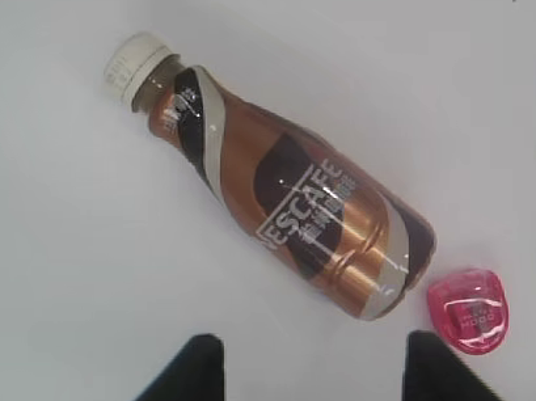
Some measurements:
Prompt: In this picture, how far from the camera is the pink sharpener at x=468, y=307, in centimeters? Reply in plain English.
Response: The distance from the camera to the pink sharpener at x=468, y=307 is 33 centimeters.

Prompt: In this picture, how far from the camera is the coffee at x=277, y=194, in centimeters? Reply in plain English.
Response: The distance from the camera to the coffee at x=277, y=194 is 28 centimeters.

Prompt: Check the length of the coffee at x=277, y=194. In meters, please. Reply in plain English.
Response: The estimate for the length of the coffee at x=277, y=194 is 0.16 meters.

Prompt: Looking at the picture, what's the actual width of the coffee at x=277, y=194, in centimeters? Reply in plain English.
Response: The real-world width of the coffee at x=277, y=194 is close to 5 centimeters.

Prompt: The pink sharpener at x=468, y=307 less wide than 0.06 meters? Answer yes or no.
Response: Yes.

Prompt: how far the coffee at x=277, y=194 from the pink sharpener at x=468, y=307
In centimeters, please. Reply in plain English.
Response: The direct distance between the coffee at x=277, y=194 and the pink sharpener at x=468, y=307 works out to 12 centimeters.

